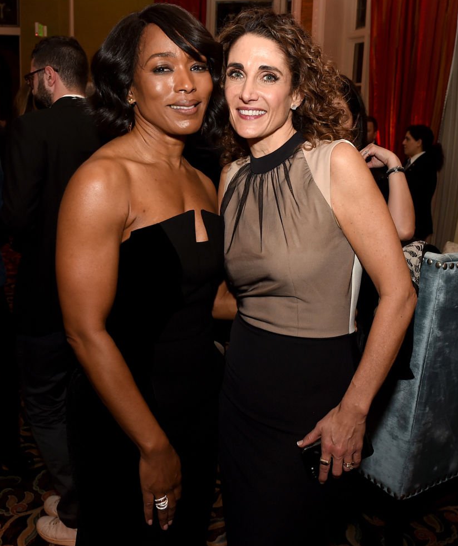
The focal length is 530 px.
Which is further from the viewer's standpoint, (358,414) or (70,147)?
(70,147)

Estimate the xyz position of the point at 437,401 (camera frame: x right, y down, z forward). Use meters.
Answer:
(0.74, 0.45, 1.88)

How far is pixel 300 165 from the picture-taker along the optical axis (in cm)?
136

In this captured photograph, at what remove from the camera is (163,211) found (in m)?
1.33

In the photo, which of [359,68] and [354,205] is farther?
[359,68]

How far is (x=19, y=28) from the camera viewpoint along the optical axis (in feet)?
29.5

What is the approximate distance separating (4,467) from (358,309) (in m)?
2.03

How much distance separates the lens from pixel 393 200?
234 centimetres

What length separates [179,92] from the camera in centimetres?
136

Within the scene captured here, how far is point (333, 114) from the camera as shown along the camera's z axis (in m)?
1.41

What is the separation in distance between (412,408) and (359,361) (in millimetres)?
605

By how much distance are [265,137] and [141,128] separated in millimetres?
341

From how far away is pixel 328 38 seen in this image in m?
6.11

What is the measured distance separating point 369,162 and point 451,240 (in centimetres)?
343

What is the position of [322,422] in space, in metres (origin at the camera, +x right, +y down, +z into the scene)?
(0.24, 0.38, 1.33)

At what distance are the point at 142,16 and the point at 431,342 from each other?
4.43 ft

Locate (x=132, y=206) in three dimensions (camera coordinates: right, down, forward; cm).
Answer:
(-23, -16, 127)

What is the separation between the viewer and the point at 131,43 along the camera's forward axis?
139 centimetres

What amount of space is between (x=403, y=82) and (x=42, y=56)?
439 centimetres

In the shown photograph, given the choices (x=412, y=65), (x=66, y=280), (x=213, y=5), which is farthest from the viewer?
(x=213, y=5)

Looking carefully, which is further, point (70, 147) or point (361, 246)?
point (70, 147)

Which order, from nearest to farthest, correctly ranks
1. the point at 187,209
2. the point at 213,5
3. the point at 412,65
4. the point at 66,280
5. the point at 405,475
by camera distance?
the point at 66,280, the point at 187,209, the point at 405,475, the point at 412,65, the point at 213,5

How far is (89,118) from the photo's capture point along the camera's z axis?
2.12 m
